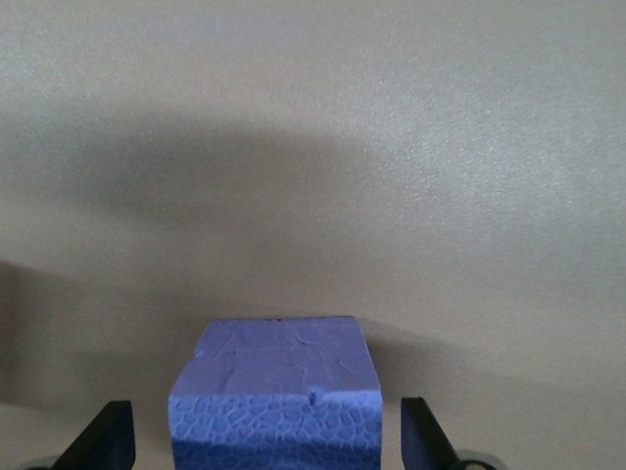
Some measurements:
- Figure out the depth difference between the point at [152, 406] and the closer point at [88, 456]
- 6.9 centimetres
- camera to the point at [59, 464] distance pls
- 11.0 centimetres
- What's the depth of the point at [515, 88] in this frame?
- 16.0 centimetres
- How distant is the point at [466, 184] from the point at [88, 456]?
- 14.6 centimetres
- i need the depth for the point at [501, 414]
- 18.0 centimetres
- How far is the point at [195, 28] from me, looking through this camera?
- 15.9 centimetres
